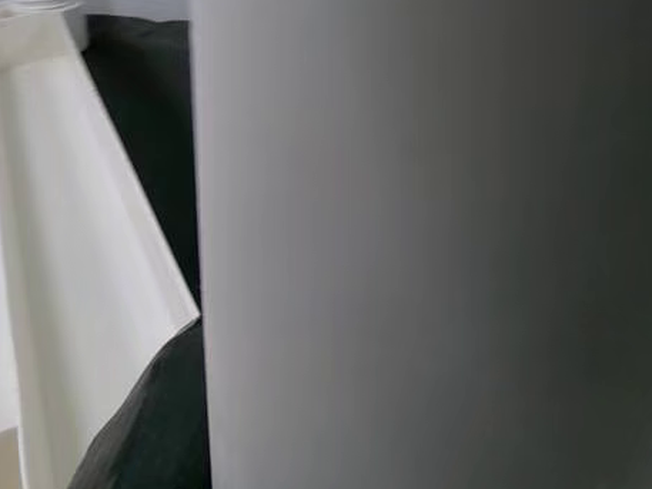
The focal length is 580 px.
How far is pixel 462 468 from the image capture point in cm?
5.5

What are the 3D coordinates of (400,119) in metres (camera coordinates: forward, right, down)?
(0.045, 0.006, -0.010)

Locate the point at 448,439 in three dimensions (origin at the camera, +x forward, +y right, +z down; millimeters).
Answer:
(54, 11, 18)

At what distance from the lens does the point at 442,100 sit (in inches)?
1.71

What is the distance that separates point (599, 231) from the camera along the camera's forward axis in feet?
0.15

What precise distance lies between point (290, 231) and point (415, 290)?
0.01m

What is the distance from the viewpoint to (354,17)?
0.04 meters

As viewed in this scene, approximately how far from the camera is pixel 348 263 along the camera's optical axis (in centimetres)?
4.9

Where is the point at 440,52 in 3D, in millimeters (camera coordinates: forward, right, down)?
(43, 8, -14)

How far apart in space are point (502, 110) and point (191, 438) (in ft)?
0.15

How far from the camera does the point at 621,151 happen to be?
0.142 ft

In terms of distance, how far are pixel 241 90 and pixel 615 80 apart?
28mm

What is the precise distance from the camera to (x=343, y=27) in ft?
0.14

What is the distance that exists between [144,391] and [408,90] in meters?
0.05

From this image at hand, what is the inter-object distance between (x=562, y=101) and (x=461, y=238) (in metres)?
0.01

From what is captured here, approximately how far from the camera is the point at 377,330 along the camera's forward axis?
0.164ft

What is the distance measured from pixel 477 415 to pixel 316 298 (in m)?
0.02

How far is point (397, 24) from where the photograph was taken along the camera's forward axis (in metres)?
0.04
